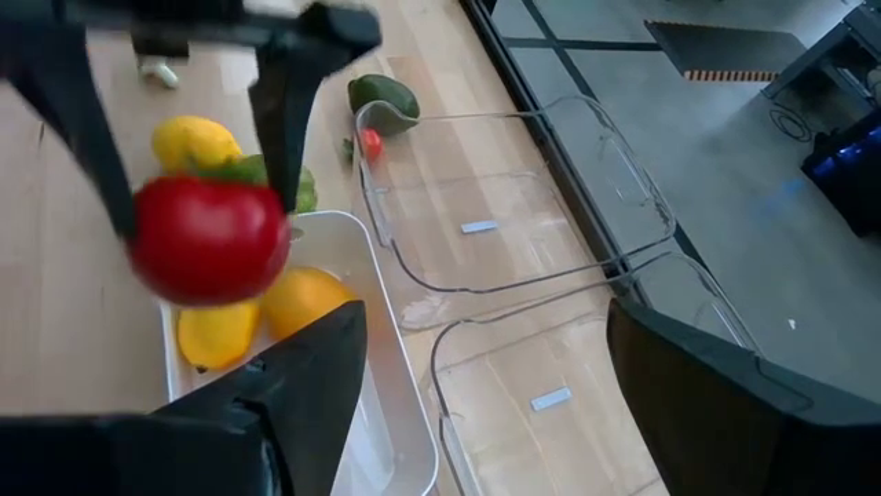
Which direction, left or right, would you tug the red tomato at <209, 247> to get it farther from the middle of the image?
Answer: Left
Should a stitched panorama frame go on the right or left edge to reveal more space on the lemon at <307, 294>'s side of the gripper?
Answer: Left
